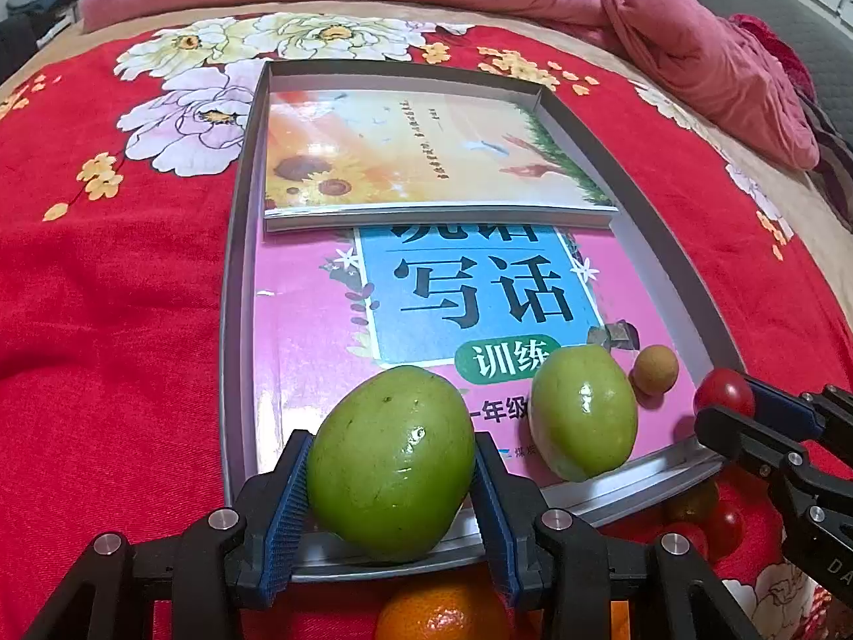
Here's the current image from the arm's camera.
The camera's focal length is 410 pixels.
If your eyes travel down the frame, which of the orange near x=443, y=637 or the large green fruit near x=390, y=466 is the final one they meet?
The orange

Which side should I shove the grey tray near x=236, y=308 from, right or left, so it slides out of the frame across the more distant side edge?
Left

